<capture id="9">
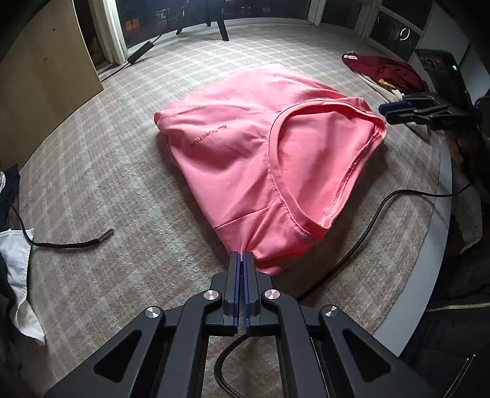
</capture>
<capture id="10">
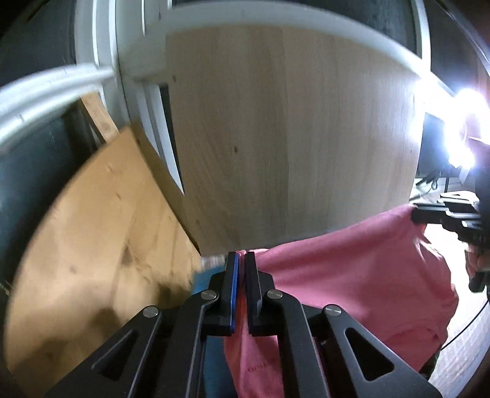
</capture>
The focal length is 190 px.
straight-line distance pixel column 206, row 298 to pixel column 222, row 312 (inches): 0.4
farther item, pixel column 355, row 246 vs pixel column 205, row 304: pixel column 355, row 246
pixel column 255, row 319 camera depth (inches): 2.6
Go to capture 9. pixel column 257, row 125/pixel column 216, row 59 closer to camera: pixel column 257, row 125
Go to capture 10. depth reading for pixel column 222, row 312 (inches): 2.6
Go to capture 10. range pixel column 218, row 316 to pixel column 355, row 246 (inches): 5.4
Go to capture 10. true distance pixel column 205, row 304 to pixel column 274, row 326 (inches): 1.1
